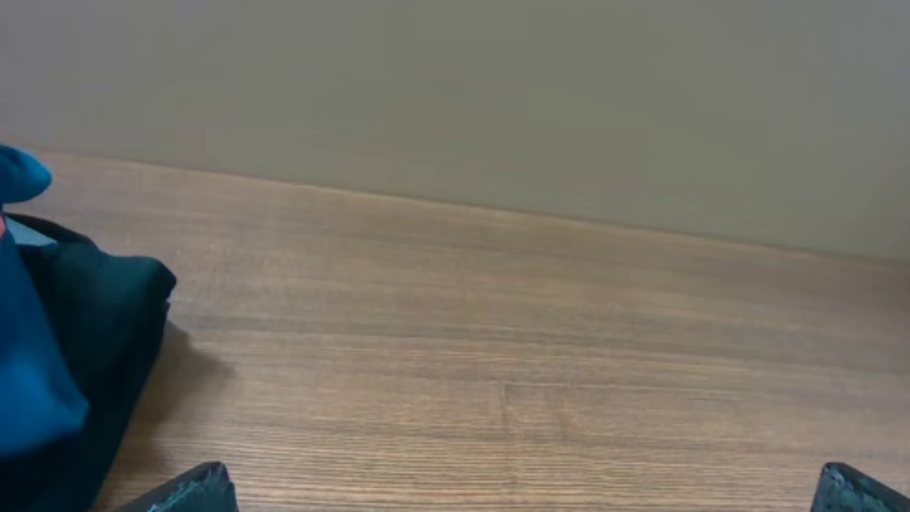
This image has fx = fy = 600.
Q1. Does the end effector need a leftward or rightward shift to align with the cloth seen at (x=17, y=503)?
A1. Left

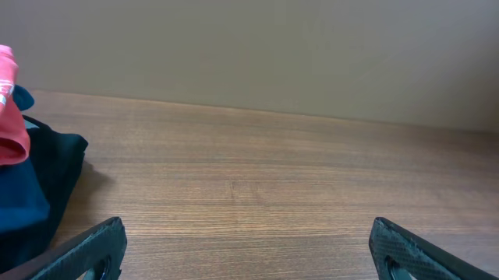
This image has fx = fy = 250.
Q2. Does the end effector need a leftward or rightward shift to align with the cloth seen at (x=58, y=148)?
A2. Left

